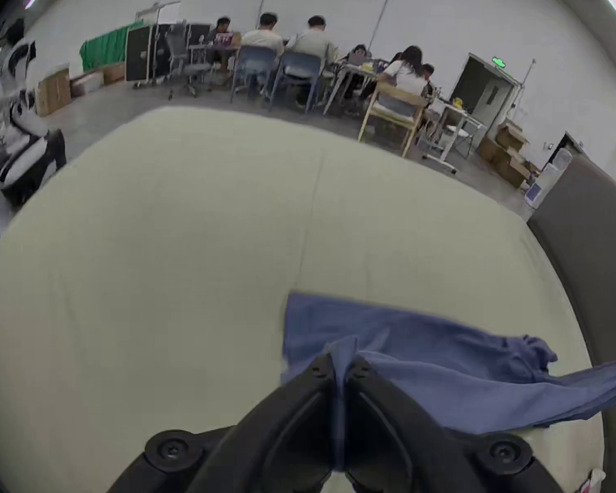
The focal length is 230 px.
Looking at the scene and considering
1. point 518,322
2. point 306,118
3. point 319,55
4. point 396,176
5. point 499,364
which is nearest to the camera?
point 499,364

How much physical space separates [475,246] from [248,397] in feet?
2.186

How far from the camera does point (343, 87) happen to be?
3165 mm

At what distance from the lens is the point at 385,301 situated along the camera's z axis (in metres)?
0.379

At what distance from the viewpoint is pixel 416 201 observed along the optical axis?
0.648 meters

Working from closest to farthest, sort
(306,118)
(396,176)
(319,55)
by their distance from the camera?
1. (396,176)
2. (319,55)
3. (306,118)

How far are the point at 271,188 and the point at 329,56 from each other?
2.649 meters

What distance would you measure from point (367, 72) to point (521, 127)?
492.3cm

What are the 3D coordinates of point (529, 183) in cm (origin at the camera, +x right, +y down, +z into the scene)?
(494.8, -155.3, 356.5)

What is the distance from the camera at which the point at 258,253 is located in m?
0.403

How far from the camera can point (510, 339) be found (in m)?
0.336

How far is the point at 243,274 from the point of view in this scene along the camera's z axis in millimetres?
368

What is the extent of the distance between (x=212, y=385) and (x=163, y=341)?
93 mm

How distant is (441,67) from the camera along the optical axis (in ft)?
11.712

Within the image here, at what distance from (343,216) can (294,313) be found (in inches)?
10.45

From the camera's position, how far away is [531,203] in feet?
9.655

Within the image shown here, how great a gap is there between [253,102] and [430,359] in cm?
339.5

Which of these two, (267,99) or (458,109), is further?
(267,99)

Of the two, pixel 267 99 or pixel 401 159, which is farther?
pixel 267 99

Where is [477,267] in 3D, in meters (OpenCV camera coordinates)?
(0.434, 0.050, 0.495)

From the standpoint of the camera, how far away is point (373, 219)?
53.2cm

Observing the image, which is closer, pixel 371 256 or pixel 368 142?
pixel 371 256

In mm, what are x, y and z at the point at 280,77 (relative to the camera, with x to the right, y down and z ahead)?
(-394, -2012, 2343)
